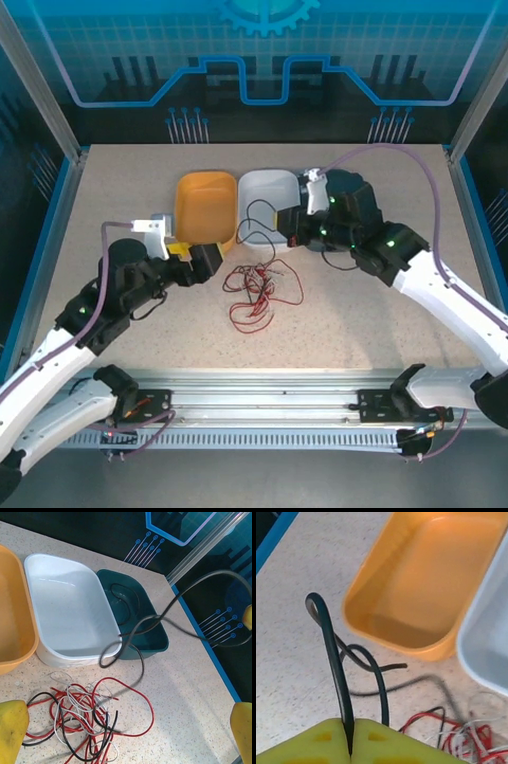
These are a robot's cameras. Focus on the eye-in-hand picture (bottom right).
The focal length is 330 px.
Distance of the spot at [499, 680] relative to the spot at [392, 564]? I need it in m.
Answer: 0.221m.
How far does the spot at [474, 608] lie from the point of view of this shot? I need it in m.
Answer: 0.356m.
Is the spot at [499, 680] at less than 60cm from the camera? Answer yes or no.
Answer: Yes.
